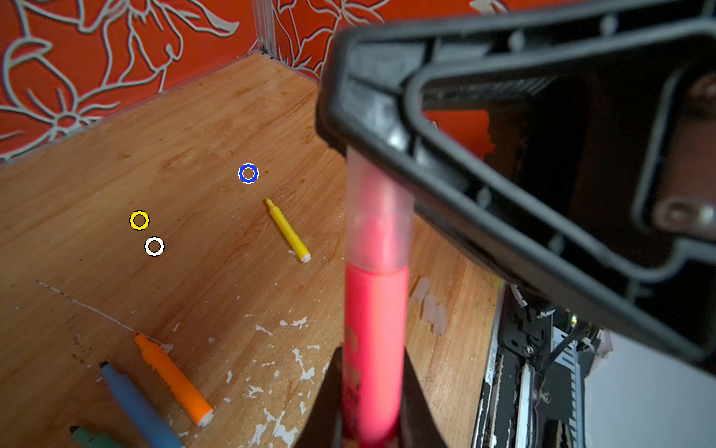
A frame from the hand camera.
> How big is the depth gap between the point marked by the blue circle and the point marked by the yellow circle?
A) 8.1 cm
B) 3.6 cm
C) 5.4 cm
A)
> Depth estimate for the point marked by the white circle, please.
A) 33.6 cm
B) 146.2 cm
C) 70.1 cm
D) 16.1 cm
A)
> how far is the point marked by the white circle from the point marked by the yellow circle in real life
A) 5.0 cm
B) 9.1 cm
A)
